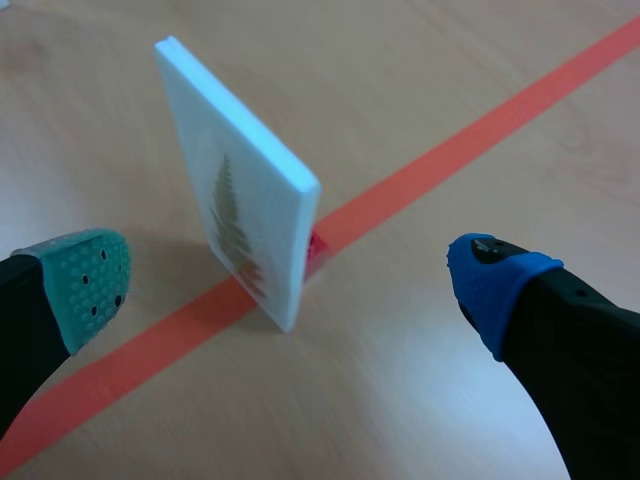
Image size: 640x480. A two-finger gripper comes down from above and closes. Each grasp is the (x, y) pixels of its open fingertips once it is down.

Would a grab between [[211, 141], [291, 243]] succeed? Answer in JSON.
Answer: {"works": false, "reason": "too_narrow"}

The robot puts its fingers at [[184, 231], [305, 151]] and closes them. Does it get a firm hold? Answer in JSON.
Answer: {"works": true}

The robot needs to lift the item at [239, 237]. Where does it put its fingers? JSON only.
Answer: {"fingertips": [[148, 183], [310, 164]]}

